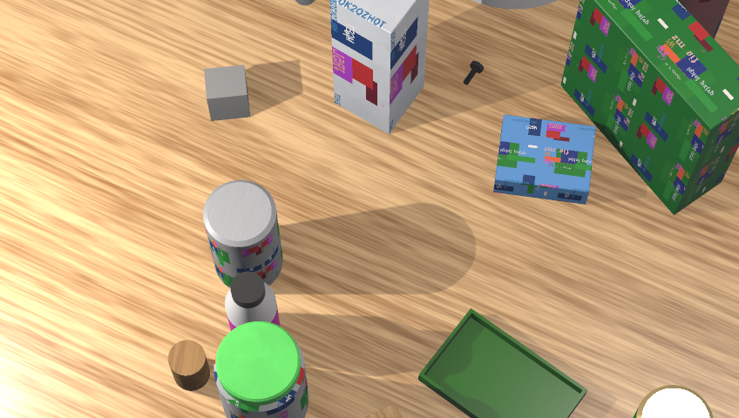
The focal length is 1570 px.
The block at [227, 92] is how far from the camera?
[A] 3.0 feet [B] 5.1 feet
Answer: B
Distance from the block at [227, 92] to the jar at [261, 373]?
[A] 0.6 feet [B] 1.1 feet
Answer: B
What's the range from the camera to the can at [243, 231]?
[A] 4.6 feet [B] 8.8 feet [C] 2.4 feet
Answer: A
